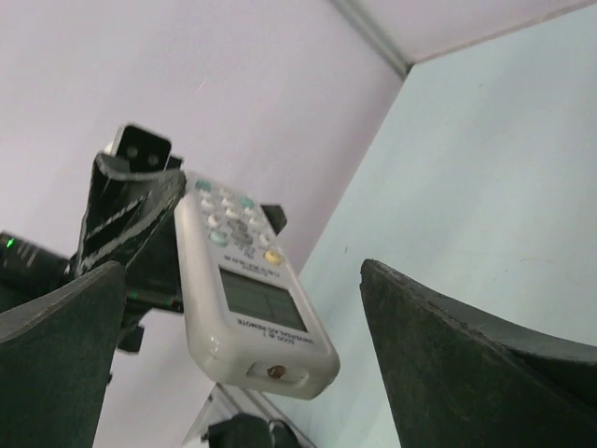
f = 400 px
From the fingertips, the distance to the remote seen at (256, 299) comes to 27 millimetres.
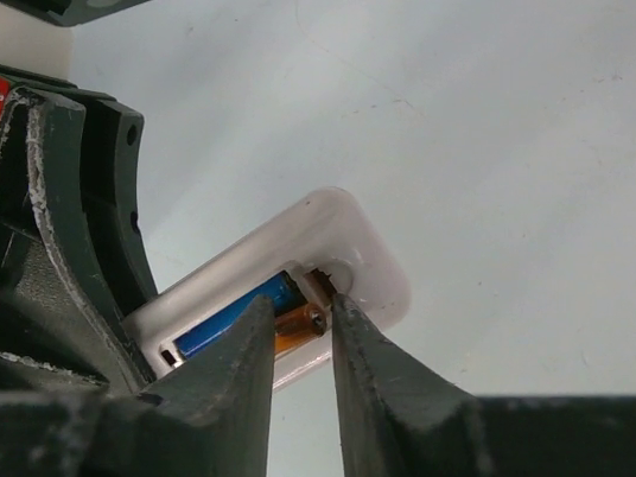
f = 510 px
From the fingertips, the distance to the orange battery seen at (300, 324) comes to 7 millimetres.
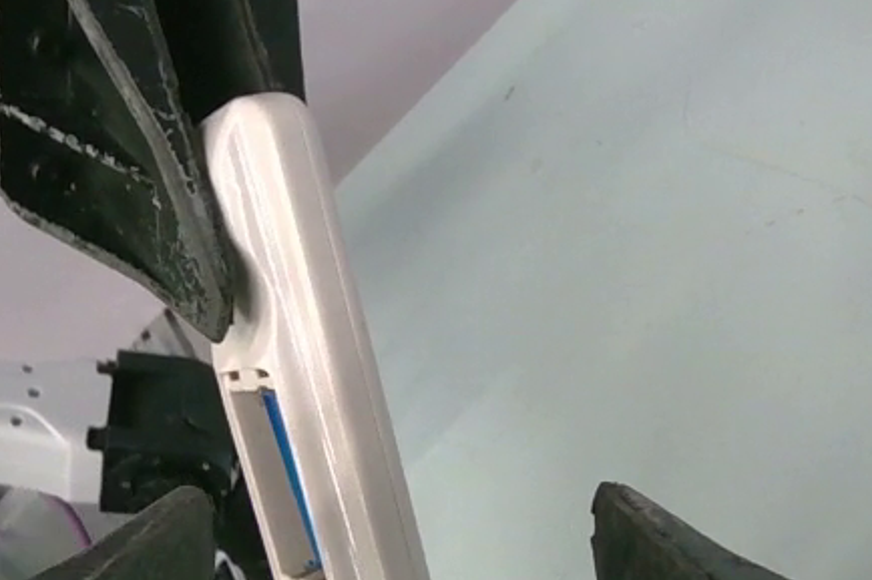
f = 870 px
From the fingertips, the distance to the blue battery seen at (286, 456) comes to 45 millimetres.
